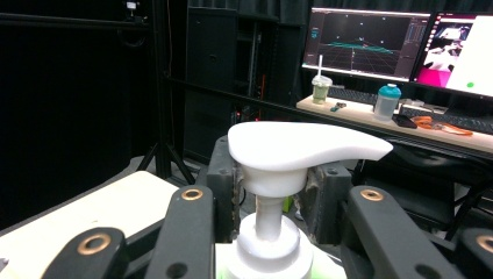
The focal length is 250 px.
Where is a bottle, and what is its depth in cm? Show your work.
Position in the image: (388, 92)
Edge pixels: (380, 118), (393, 84)
Size in the image = sqrt((393 - 380)**2 + (118 - 84)**2) = 36 px
Real size ~ 16.1 cm
Distance = focal length * real size / size in the image = 250 * 16.1 / 36 = 111.8 cm
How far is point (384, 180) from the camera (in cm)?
122.6
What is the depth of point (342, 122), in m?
1.055
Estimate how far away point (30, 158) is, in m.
1.179
